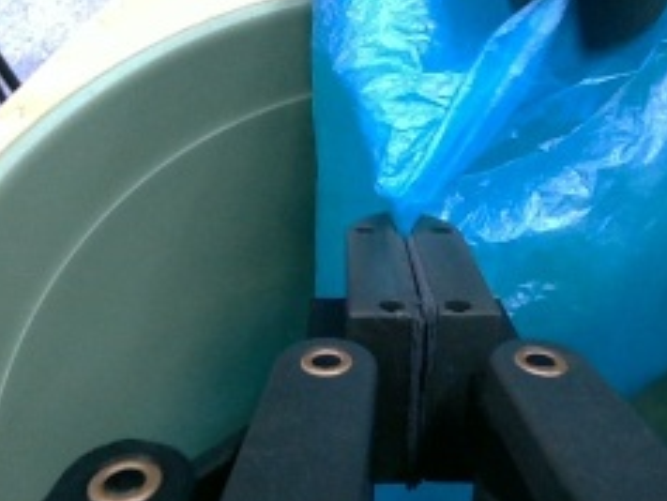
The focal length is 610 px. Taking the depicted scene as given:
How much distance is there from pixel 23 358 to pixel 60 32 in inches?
68.54

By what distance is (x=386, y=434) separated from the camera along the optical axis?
0.08 metres

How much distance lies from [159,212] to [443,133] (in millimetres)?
94

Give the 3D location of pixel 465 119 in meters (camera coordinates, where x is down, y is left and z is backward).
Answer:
(-0.025, -0.026, -0.118)

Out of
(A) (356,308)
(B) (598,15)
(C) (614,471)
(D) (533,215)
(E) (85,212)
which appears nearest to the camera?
(C) (614,471)

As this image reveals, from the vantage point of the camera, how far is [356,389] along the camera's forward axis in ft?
0.22

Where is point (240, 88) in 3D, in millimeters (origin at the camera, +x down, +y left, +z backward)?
(-48, 27, -180)

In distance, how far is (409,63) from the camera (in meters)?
0.14

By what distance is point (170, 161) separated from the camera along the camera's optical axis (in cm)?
17.6

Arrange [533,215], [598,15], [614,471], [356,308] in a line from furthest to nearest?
[598,15] > [533,215] > [356,308] > [614,471]

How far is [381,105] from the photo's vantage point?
0.13m

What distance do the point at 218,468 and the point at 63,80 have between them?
1.660 feet

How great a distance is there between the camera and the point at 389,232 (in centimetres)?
11.0

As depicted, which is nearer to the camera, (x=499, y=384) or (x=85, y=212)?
(x=499, y=384)

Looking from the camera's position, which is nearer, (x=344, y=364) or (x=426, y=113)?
(x=344, y=364)

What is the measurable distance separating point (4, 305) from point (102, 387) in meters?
0.04

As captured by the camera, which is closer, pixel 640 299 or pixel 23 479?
pixel 640 299

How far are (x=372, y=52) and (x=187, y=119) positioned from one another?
64 mm

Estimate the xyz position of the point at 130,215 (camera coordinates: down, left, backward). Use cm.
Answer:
(-1.0, 5.7, -17.3)

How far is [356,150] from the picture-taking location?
0.437ft

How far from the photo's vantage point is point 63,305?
162 millimetres

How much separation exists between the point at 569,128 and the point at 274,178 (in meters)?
0.10

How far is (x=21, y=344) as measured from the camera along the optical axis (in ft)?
0.49
